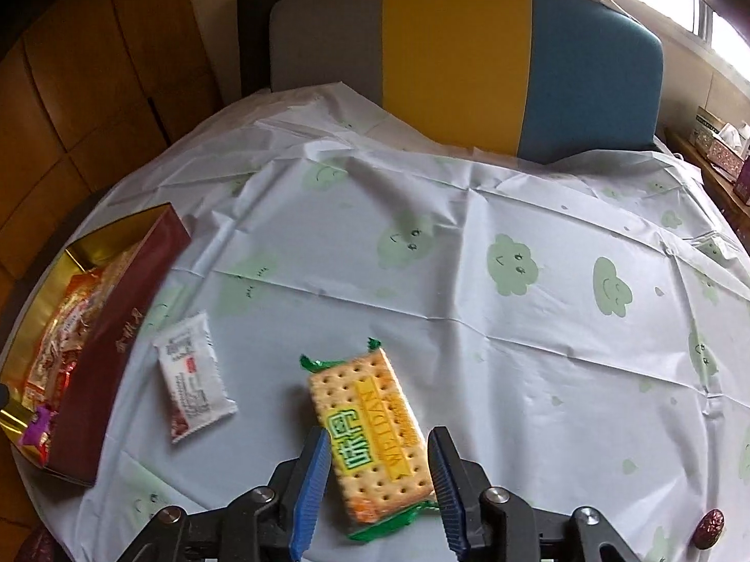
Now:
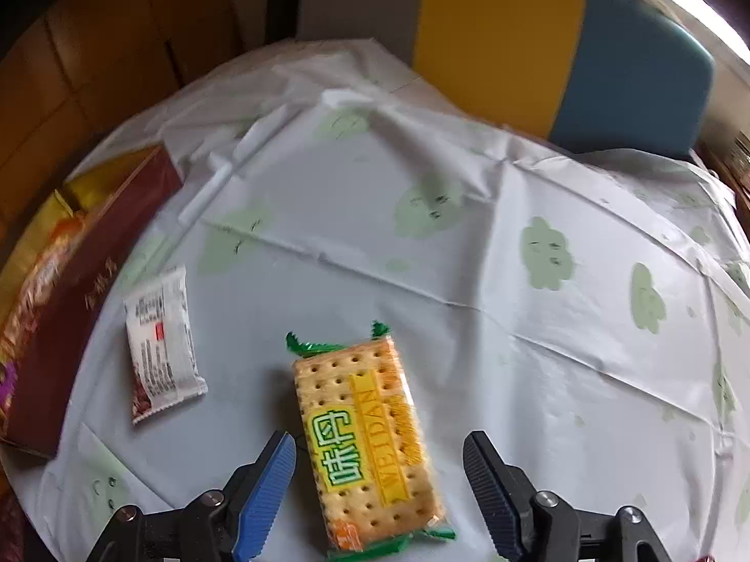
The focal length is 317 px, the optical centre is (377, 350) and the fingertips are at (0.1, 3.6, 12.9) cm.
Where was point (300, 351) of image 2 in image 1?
[312, 368]
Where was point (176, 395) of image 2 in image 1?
[210, 416]
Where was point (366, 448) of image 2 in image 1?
[373, 436]
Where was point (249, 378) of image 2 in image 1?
[271, 395]
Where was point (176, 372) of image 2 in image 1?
[209, 397]
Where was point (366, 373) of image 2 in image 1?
[366, 378]
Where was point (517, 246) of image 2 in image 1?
[485, 262]
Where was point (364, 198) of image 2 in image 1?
[351, 240]
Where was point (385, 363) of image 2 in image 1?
[380, 370]
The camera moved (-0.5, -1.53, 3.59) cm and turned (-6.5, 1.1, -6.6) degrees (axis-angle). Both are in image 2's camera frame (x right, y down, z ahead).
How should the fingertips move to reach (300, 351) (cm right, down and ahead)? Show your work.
In image 1: (312, 368)
Lens distortion: small
With the camera's turn undone = (312, 368) rotated by (6.5, -1.1, 6.6) degrees = (306, 324)
Disparity in y = 324 - 351 = -27 px
Pixels from centre = 324 - 350 = -26 px
Depth = (focal length × move down - pixels from centre × move ahead) / disparity = (317 × (-1.53) - (-26) × 3.59) / (-27) = (-485.01 - (-93.34)) / (-27) = -391.67 / (-27) = 14.5 cm
Right of the camera = (x - centre x) × depth / focal length = (300 - 377) × 14.5 / 317 = -3.5 cm
Down from the camera = (y - centre y) × depth / focal length = (351 - 350) × 14.5 / 317 = 0.0 cm
Offset = (right, down, depth) - fingertips = (-3.5, 0.0, 14.5) - (0.1, 3.6, 12.9) = (-3.6, -3.6, 1.6) cm
If I closed now, would that point be between the fingertips? no
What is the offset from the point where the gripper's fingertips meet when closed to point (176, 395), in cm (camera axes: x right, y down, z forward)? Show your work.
In image 1: (210, 416)
Lens distortion: significant, but it mostly cancels in the depth
With the camera's turn undone = (210, 416) rotated by (6.5, -1.1, 6.6) degrees = (200, 360)
Disparity in y = 360 - 395 = -35 px
Pixels from centre = 360 - 350 = 10 px
Depth = (focal length × move down - pixels from centre × move ahead) / disparity = (317 × (-1.53) - 10 × 3.59) / (-35) = (-485.01 - 35.9) / (-35) = -520.91 / (-35) = 14.9 cm
Right of the camera ≈ -11.2 cm
Down from the camera ≈ 2.5 cm
Offset = (right, down, depth) - fingertips = (-11.2, 2.5, 14.9) - (0.1, 3.6, 12.9) = (-11.3, -1.1, 2.0) cm
If I closed now, would that point be between the fingertips? no
